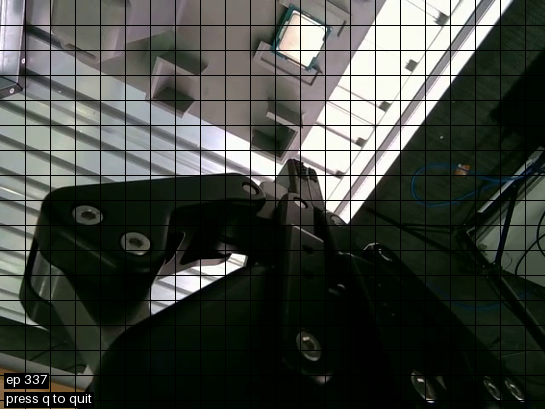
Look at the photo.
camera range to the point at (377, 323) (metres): 0.076
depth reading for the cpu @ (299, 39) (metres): 0.265
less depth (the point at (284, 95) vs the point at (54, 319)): point at (54, 319)
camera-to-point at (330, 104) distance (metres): 0.312
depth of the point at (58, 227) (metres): 0.070
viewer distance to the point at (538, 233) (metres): 1.233
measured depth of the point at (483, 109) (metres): 1.140
